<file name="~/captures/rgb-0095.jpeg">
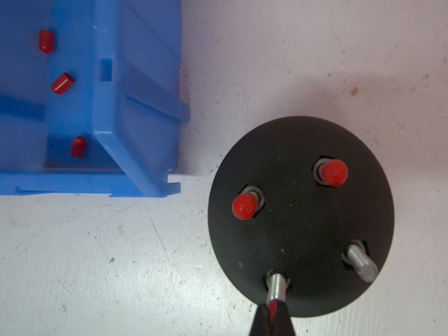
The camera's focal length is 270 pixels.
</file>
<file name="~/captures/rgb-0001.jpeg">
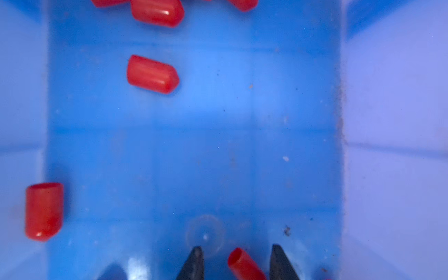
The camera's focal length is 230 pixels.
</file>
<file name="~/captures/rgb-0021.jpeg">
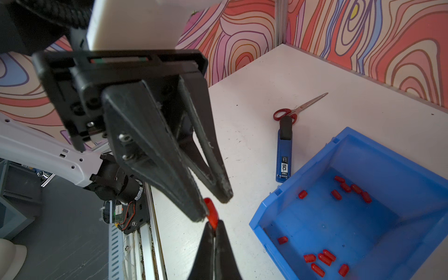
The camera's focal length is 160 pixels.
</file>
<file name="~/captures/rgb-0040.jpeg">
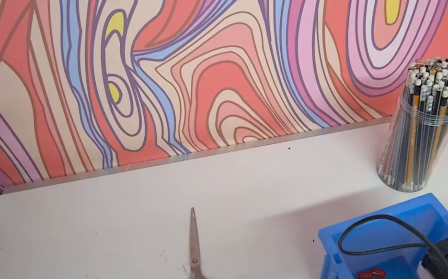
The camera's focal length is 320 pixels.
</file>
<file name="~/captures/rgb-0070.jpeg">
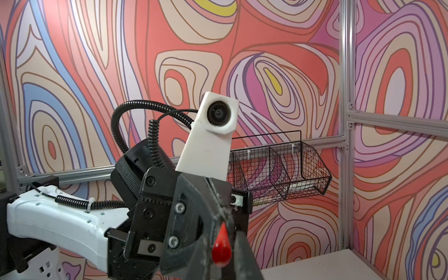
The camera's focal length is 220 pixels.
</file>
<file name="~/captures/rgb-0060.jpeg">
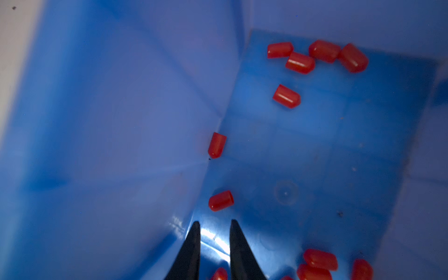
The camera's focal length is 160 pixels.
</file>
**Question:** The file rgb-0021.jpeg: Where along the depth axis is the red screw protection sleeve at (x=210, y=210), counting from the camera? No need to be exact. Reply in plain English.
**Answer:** Its depth is about 91 millimetres.

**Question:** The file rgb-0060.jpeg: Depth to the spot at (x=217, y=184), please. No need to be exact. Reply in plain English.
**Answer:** Depth: 128 millimetres.

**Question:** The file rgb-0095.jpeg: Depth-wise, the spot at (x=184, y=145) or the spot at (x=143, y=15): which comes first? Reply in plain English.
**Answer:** The spot at (x=143, y=15) is closer to the camera.

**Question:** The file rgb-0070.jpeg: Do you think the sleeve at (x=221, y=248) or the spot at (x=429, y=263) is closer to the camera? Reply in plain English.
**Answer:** The sleeve at (x=221, y=248) sits closer.

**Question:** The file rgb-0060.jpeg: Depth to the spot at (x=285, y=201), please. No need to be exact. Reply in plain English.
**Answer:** About 116 millimetres.

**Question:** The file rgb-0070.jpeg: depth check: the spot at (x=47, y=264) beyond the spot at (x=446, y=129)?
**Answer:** no

